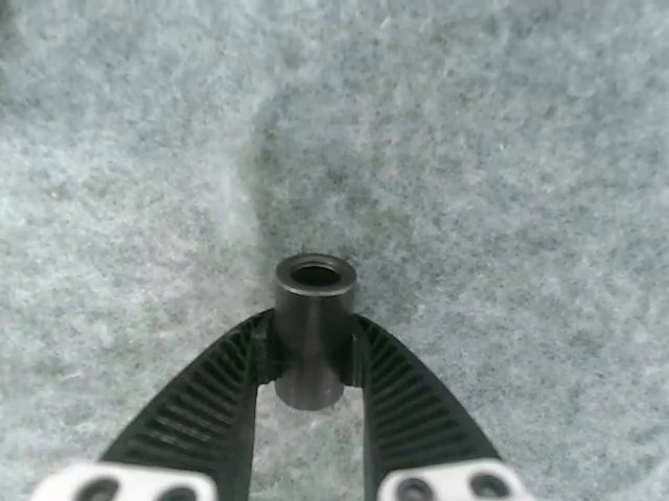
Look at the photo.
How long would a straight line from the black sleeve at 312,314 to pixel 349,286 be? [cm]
1.1 cm
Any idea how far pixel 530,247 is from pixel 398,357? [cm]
4.8 cm
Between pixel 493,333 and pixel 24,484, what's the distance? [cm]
15.3 cm
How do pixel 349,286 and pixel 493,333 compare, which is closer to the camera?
pixel 349,286
